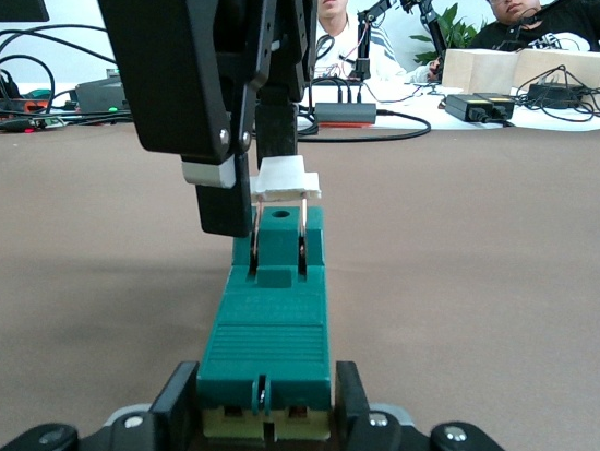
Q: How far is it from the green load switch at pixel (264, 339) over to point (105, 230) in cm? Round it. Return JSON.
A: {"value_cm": 20}
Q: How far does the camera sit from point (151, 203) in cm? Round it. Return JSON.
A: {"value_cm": 35}
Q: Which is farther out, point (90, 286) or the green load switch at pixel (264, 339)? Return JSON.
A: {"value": "point (90, 286)"}
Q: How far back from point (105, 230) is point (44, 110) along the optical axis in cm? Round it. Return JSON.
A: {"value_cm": 41}
